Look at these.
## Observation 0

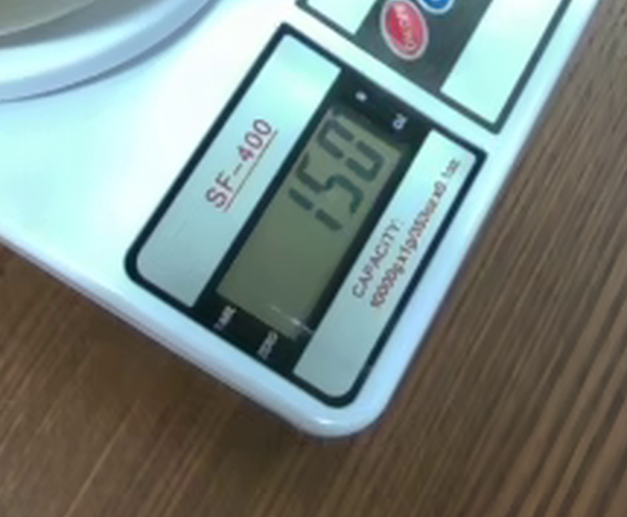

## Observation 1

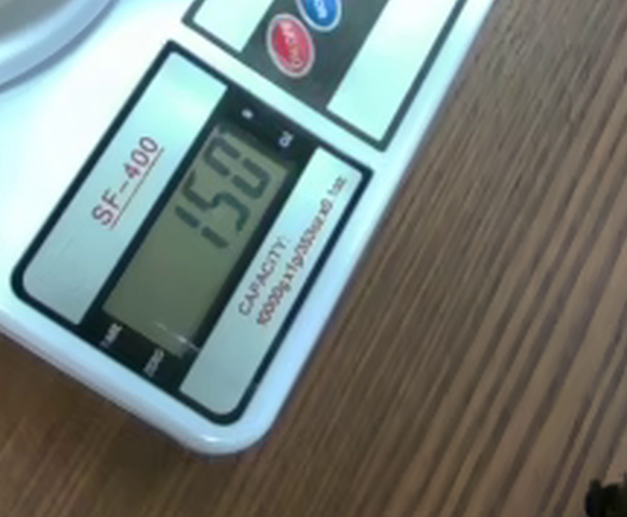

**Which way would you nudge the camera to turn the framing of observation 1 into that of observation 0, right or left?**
left

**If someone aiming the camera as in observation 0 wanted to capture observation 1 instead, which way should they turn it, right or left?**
right

